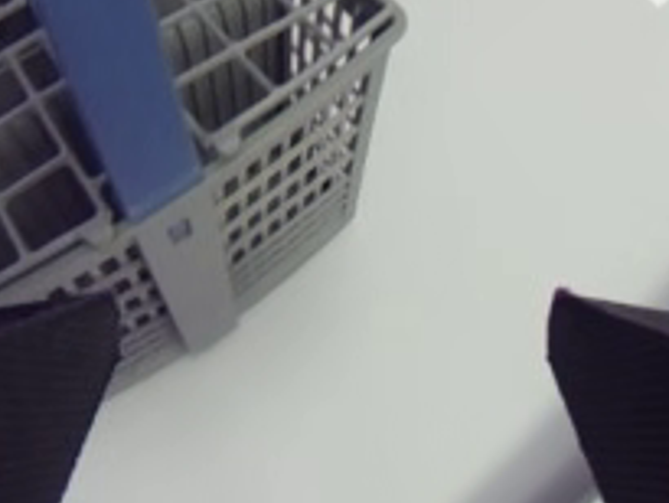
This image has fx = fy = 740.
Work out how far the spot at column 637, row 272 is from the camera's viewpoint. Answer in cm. 28 centimetres from the camera.
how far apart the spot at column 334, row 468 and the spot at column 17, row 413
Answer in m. Around 0.18 metres, point to point.
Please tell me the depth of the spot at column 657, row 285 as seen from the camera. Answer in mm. Close to 280 millimetres.
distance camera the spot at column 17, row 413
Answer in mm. Looks like 87 millimetres.
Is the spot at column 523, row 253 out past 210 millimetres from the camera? Yes.
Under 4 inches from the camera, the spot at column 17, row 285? No.
